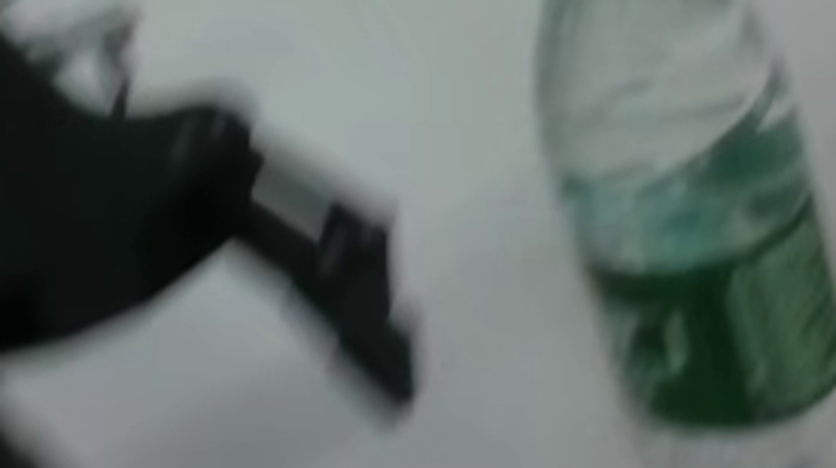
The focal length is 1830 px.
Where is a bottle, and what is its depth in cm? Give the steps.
Location: (673, 147)
Endpoints: (565, 207), (796, 131)
Apparent span = sqrt((796 - 565)^2 + (207 - 131)^2) = 243 px
Physical span: about 5.6 cm
Distance = focal length * physical span / apparent span = 1830 * 5.6 / 243 = 42.2 cm
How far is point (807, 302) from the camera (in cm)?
43.4
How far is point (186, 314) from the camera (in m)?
0.614
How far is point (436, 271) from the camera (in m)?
0.591
